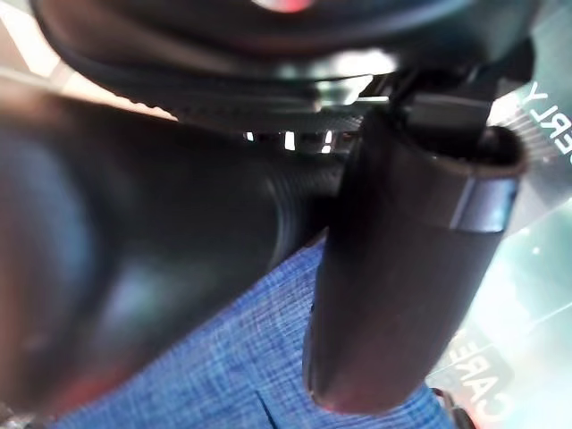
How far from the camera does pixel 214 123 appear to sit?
0.061m

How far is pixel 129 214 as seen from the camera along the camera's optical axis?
0.038 meters

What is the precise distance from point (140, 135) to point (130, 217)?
0.013 m

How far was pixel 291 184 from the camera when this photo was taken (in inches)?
2.45

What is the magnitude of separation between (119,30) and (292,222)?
4.3 cm

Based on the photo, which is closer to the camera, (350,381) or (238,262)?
(238,262)

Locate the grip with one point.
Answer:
(134, 249)

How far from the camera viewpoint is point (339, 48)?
4.2 centimetres

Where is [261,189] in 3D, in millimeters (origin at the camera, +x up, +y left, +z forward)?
(7, 8, 56)

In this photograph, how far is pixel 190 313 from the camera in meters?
0.044

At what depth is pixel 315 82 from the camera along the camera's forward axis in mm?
50

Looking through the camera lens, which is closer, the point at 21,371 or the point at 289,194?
the point at 21,371

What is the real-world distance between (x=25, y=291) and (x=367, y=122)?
62 millimetres

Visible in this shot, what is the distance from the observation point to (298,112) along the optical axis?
0.064 m

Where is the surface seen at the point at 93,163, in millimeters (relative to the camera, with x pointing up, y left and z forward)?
(8, 29, 38)

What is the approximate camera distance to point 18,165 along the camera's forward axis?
0.035m
